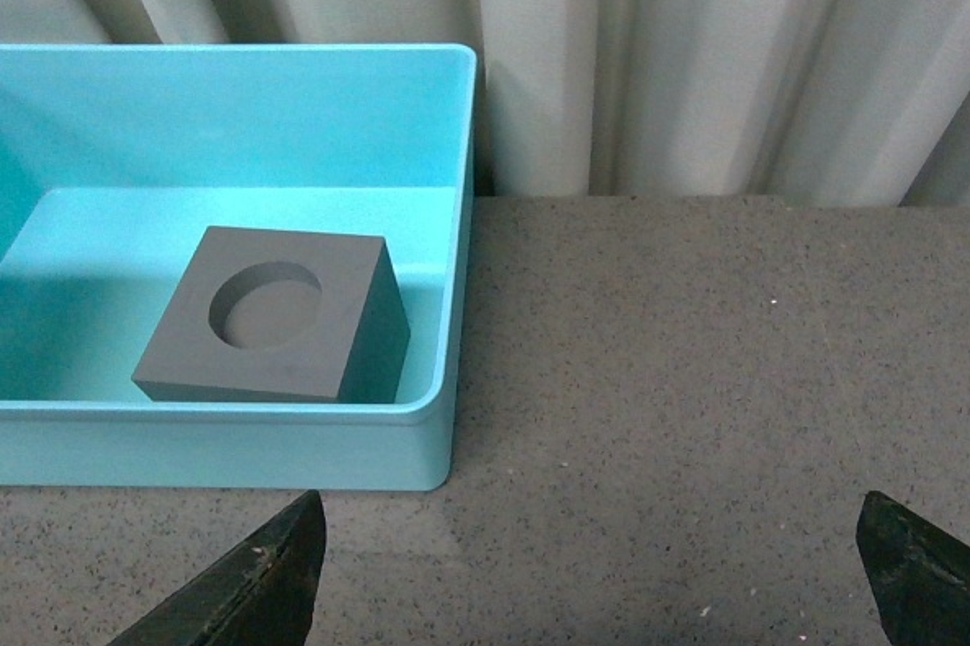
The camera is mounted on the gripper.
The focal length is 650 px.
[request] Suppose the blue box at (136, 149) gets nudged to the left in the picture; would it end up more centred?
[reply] No
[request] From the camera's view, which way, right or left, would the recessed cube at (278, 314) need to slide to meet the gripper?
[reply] Right
